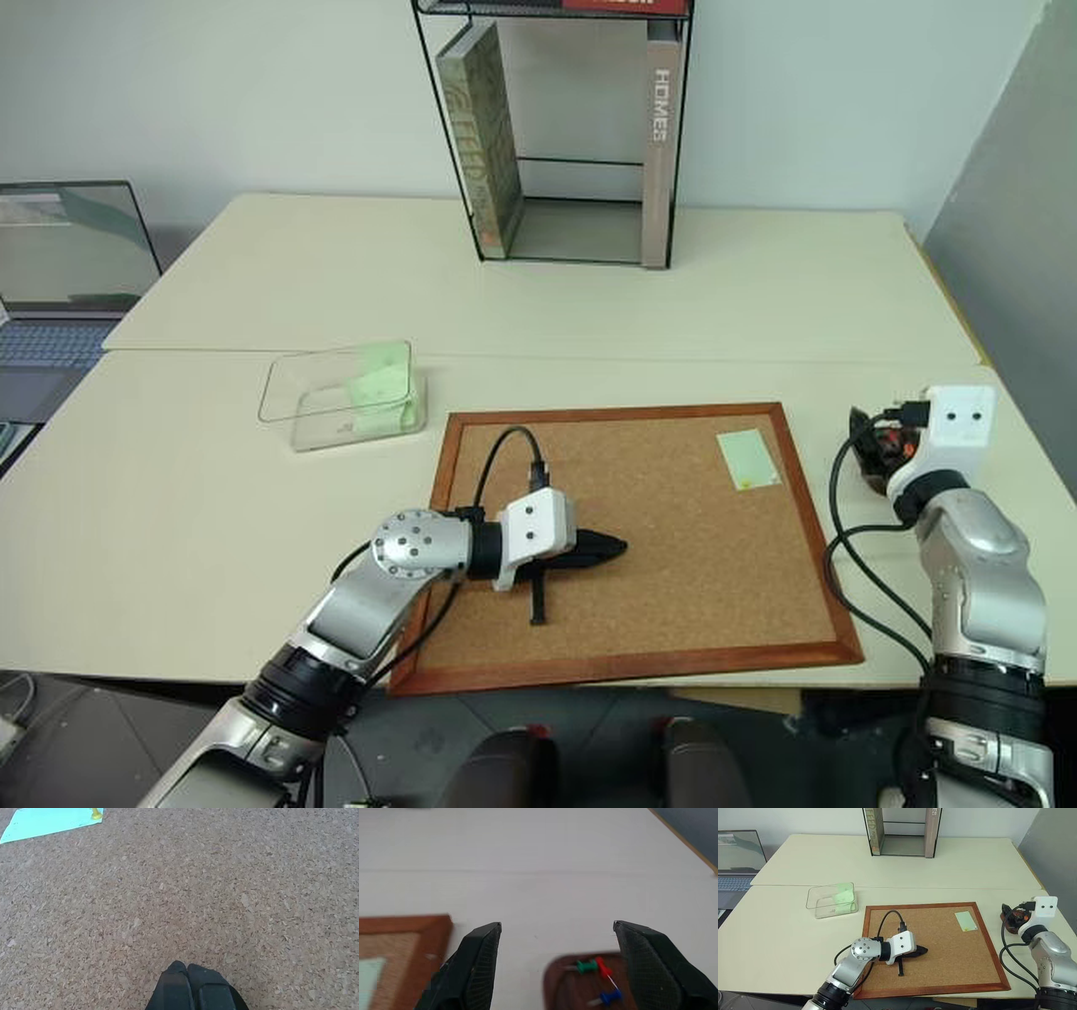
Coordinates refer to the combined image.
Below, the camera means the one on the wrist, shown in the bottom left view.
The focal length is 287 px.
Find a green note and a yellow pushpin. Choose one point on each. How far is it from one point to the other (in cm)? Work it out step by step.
Green note: pixel (51, 820), depth ≈ 20.7 cm
Yellow pushpin: pixel (96, 816), depth ≈ 19.8 cm
Offset across the image ≈ 3.6 cm
Depth offset = 20.7 - 19.8 = 0.9 cm
Distance = √(offset across the image² + depth offset²) = √(3.6² + 0.9²) = 3.7 cm
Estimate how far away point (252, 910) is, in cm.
12.2
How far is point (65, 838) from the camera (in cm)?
18.7
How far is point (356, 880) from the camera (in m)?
0.123
